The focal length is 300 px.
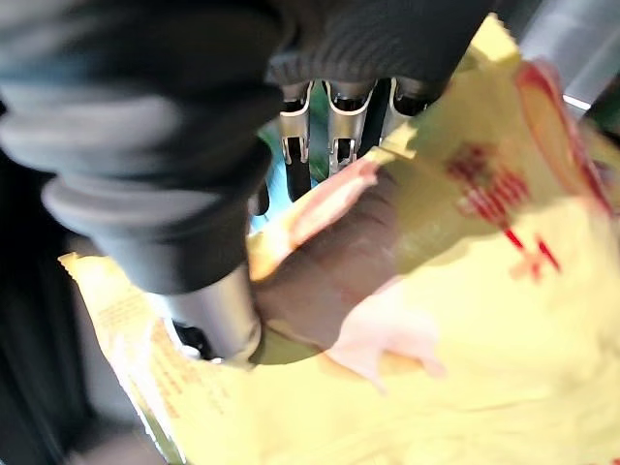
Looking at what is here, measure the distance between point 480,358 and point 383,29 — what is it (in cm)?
10.6

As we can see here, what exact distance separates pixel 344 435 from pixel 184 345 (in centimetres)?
6.6

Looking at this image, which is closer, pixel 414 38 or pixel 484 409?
pixel 414 38

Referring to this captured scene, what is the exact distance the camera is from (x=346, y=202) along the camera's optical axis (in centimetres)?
10.9

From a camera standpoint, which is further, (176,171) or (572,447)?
(572,447)

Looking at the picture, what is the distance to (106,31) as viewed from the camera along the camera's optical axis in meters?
0.038

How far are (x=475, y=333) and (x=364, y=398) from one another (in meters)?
0.045

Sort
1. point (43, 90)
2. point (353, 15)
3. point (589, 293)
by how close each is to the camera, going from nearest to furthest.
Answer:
point (43, 90) < point (353, 15) < point (589, 293)

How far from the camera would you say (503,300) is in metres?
0.109

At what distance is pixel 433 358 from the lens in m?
0.109

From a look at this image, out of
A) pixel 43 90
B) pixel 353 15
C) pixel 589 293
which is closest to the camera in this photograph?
pixel 43 90

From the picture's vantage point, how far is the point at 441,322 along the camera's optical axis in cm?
10.8

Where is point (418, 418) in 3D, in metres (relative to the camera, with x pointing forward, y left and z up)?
(0.111, -0.044, -0.062)

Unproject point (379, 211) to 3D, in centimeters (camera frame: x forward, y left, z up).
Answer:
(11.1, -3.1, 1.3)

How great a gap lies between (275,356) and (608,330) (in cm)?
12.0

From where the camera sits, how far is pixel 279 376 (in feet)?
0.367

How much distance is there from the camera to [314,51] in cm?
7.4

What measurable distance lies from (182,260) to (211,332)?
0.029 metres

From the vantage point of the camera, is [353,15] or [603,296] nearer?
[353,15]

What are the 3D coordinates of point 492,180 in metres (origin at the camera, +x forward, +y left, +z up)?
(0.108, -0.069, 0.023)

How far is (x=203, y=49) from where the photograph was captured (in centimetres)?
4.4

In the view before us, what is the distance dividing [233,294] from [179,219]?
3.1cm

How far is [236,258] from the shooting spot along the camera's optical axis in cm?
7.9
